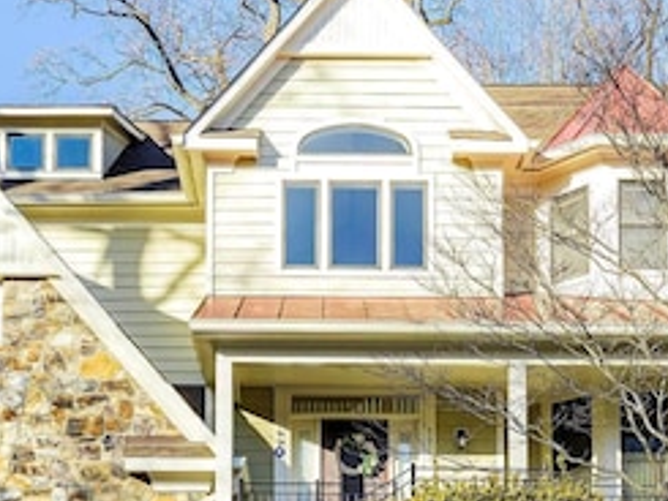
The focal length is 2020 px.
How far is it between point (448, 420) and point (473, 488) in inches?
150

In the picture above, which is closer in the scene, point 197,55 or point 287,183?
point 287,183

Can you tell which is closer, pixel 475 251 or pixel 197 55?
pixel 475 251

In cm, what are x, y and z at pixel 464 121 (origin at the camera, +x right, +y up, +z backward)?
(145, 143, -2228)

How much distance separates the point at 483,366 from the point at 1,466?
5049mm

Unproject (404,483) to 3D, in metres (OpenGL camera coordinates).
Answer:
(0.77, -2.52, -21.76)

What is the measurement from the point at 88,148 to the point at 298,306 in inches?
187

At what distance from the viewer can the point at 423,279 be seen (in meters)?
21.8

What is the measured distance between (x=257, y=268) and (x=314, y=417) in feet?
6.13

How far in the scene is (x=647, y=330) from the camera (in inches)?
699

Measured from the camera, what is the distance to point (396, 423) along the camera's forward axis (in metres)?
22.6

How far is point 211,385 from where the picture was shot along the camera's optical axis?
22930 mm

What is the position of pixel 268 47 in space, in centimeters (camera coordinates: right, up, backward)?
(-72, 223, -2222)

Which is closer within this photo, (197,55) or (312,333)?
(312,333)

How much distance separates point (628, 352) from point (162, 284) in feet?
23.6

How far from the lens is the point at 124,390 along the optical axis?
2052 centimetres

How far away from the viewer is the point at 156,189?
24.1 metres

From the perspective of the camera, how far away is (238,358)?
68.3 ft

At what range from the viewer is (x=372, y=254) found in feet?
72.9

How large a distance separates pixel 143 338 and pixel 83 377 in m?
3.09

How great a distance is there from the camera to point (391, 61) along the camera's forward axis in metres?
22.5
